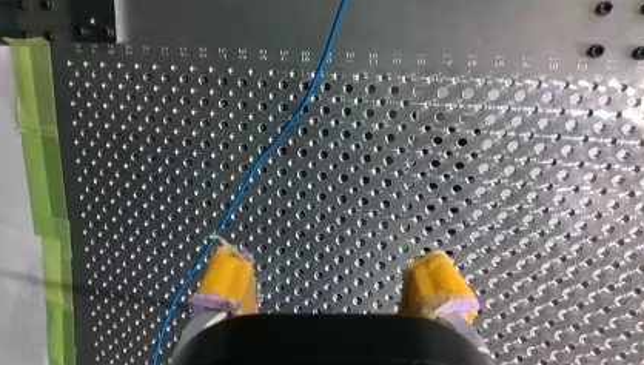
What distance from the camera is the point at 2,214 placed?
0.55 m

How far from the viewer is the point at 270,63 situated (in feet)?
1.38

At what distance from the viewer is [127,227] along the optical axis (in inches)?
19.83

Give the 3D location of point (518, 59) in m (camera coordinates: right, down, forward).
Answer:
(0.152, -0.095, 0.363)

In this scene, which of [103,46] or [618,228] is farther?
[103,46]

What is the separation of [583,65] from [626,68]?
0.097ft

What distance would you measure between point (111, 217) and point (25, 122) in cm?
14.0

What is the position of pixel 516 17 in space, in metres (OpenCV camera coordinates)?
(0.148, -0.125, 0.357)

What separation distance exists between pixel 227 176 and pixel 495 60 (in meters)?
0.26

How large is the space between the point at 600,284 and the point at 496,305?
3.30 inches

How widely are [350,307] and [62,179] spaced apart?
1.123 feet

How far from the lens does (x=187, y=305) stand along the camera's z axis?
0.50m

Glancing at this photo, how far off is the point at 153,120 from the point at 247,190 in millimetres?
117

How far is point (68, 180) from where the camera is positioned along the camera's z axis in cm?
51.1

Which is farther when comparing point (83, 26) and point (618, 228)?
point (83, 26)

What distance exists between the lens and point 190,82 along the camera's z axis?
445 mm

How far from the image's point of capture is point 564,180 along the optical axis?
0.37 m

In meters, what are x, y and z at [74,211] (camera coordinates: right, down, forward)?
(-0.274, 0.033, 0.518)

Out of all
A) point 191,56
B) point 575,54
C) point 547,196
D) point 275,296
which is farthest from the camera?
point 275,296

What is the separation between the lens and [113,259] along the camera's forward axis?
0.52 m

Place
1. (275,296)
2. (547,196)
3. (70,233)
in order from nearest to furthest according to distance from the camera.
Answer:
1. (547,196)
2. (275,296)
3. (70,233)

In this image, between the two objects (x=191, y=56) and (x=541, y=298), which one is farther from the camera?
(x=191, y=56)

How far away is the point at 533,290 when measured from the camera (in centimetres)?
39.8
